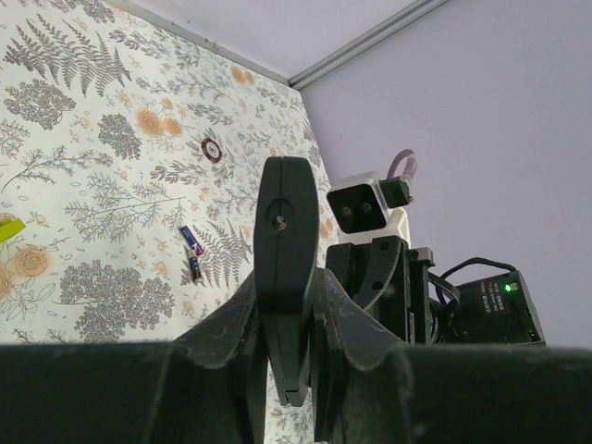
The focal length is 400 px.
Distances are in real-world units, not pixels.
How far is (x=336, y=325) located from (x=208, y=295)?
45.9cm

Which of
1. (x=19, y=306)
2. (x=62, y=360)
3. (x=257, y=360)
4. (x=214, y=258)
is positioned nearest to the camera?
(x=62, y=360)

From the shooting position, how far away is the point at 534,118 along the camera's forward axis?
2.490ft

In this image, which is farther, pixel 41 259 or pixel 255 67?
pixel 255 67

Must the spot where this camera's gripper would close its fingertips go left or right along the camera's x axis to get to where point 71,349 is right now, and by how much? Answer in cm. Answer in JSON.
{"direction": "left", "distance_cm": 1.9}

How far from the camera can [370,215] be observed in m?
0.310

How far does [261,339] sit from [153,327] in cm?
38.5

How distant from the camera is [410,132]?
0.885 m

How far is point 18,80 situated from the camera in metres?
0.409

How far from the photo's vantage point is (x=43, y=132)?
1.353ft

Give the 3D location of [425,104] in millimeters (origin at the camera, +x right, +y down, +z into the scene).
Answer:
(284, -255, 865)

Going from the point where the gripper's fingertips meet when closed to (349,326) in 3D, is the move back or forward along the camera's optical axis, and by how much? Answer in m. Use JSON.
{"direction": "back", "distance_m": 0.062}

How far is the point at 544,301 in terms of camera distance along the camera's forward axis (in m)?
0.761

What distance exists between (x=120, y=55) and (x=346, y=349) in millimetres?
584

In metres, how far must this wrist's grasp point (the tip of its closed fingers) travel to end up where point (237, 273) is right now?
0.445

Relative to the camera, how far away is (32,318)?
0.346 meters

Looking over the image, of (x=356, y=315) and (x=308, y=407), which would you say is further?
(x=308, y=407)

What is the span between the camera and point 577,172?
0.725 meters

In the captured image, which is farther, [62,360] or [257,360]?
[257,360]

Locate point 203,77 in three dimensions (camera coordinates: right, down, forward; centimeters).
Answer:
(-15.7, -24.6, 68.0)

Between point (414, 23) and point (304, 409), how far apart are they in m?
0.809

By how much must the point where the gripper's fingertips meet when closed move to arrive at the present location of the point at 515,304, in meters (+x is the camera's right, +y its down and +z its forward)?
(0.164, 0.041, 0.143)

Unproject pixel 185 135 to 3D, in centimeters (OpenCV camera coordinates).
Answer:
(-16.3, -12.8, 59.0)

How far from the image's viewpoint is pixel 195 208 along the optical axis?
55.8 centimetres

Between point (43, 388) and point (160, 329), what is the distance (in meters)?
0.449

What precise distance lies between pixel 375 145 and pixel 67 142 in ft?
2.184

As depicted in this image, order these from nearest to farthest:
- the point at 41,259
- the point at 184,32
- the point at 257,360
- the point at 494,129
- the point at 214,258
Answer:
the point at 257,360 → the point at 41,259 → the point at 214,258 → the point at 184,32 → the point at 494,129
